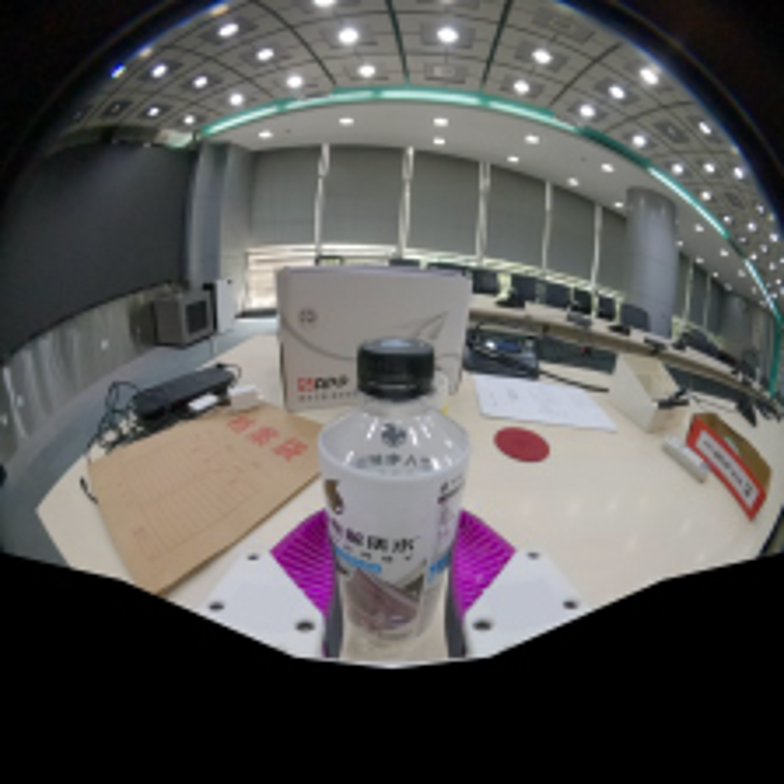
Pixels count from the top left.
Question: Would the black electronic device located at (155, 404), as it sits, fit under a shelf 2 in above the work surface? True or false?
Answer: True.

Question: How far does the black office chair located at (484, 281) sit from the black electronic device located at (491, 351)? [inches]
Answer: 180.1

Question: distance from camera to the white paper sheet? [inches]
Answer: 22.9

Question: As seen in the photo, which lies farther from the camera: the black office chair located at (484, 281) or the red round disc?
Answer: black office chair

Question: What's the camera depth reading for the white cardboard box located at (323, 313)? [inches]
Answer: 16.7

